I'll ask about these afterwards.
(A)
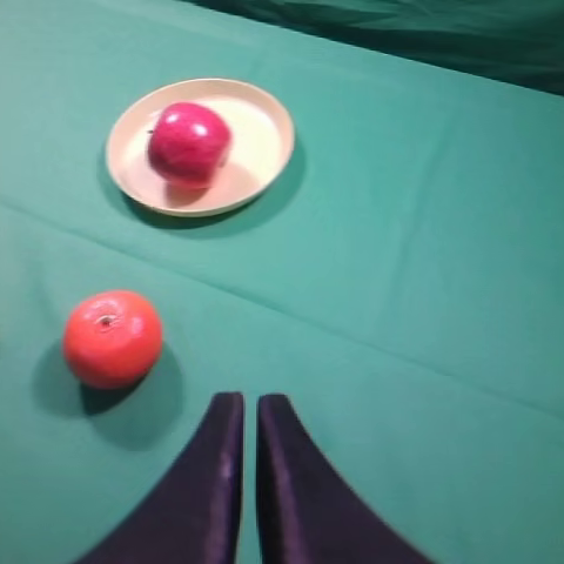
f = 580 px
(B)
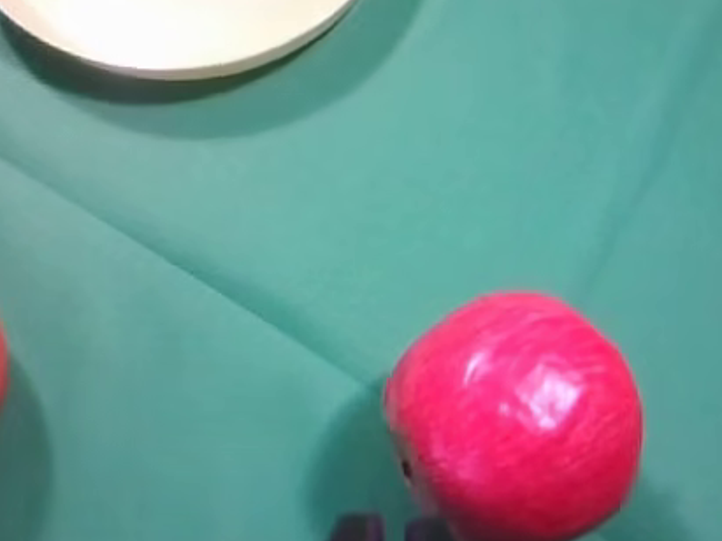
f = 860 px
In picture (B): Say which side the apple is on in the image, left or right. right
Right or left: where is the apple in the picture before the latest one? left
